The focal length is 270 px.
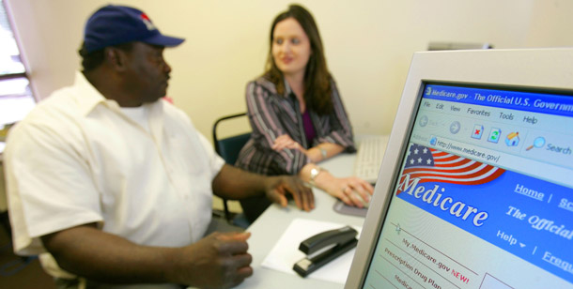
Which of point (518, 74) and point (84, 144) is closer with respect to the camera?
point (518, 74)

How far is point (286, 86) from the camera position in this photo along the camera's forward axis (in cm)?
133

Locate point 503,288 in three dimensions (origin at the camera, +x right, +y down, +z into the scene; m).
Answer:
(0.17, 0.12, 0.22)

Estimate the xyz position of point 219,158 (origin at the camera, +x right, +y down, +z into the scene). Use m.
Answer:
(-0.28, 0.06, 1.12)

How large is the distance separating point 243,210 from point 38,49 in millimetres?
2329

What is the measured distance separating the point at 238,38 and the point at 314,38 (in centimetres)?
65

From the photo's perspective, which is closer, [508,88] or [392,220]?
[508,88]

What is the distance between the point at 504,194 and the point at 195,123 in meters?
2.05

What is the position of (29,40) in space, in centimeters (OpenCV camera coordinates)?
(-207, -84, 220)

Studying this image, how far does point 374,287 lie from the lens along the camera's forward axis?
320 millimetres

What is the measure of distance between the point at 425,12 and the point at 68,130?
1.59 meters

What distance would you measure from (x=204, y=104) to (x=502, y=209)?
197 centimetres

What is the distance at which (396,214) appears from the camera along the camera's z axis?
12.0 inches

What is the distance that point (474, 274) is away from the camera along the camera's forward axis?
0.24 metres

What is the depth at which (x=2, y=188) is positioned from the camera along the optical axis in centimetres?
174

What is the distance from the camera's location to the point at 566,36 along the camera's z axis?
2.28 feet

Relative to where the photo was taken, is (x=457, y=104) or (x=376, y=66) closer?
(x=457, y=104)

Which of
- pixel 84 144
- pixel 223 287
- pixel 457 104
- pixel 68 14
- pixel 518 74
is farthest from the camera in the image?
pixel 68 14

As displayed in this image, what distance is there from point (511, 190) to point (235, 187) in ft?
3.00

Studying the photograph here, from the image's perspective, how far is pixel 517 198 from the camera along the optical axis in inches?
8.6

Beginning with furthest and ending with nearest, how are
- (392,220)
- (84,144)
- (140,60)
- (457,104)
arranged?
1. (140,60)
2. (84,144)
3. (392,220)
4. (457,104)

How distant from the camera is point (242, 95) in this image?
6.26 feet

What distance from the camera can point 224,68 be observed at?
1.87m
